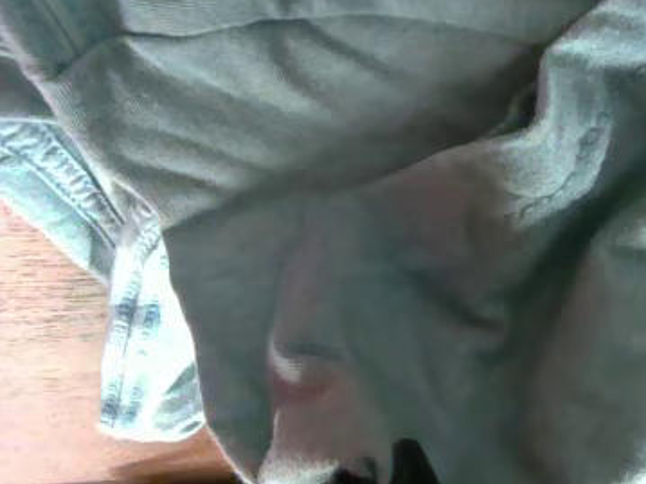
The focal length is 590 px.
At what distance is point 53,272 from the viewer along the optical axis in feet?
0.610

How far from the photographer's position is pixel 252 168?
0.440ft

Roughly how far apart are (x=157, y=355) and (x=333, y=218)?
8.2cm

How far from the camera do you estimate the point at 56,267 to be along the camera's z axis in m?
0.184

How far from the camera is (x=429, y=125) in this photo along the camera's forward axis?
5.01 inches

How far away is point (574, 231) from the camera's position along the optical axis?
0.132 metres

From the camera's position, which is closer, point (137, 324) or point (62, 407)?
point (137, 324)

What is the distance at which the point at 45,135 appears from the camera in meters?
0.134

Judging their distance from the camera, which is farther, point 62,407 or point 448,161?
point 62,407

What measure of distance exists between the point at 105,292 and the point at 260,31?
0.376 ft

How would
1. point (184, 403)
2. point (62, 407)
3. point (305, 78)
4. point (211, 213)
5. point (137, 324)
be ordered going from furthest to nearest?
point (62, 407) → point (184, 403) → point (137, 324) → point (211, 213) → point (305, 78)

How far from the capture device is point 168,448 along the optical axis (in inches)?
11.60

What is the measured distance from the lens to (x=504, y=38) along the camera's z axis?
0.112m

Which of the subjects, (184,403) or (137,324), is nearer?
(137,324)

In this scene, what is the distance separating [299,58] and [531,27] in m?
0.045

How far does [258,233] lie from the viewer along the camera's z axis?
14.2 centimetres

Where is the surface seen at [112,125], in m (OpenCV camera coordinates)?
(-0.042, -0.023, 0.124)

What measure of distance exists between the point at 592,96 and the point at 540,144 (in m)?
0.016

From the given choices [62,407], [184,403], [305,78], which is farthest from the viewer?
[62,407]

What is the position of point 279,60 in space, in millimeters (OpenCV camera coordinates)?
(-8, -35, 115)

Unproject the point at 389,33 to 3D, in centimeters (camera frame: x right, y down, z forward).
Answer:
(1.3, -3.9, 11.1)

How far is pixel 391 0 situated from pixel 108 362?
14.1 cm

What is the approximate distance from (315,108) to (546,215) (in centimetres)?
5.7
